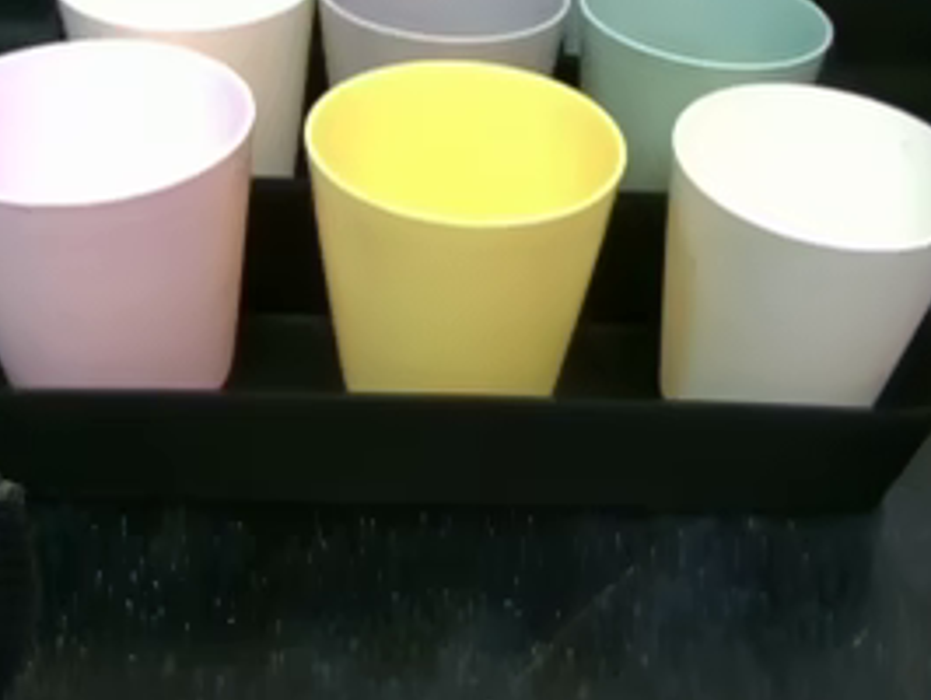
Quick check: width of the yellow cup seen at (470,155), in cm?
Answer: 6.4 cm
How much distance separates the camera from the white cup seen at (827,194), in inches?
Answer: 12.0 in
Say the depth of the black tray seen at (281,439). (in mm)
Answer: 264 mm
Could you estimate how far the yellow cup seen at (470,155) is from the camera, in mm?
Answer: 300 mm
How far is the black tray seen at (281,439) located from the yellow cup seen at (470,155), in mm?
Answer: 88 mm
